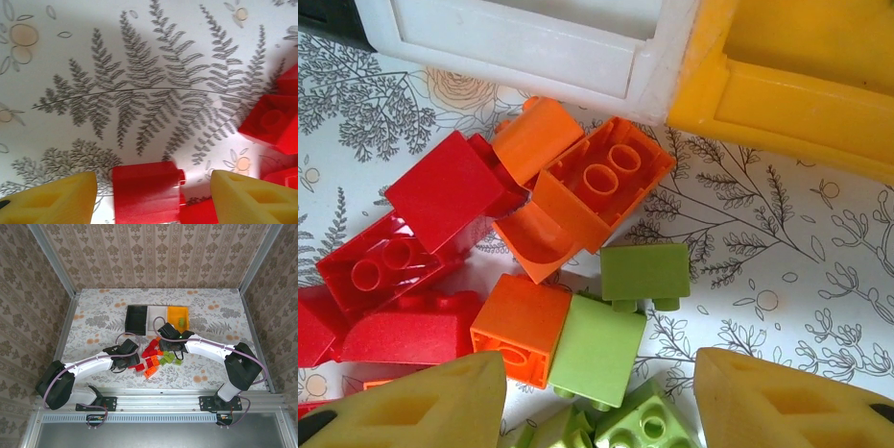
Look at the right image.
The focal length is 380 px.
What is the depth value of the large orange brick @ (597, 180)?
13.8 centimeters.

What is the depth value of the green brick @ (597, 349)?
15.0 centimeters.

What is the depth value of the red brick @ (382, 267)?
15.2 centimeters.

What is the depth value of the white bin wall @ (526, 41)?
13.2 centimeters.

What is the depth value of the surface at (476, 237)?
16.2 centimeters.

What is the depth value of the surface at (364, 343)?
14.1 centimeters.

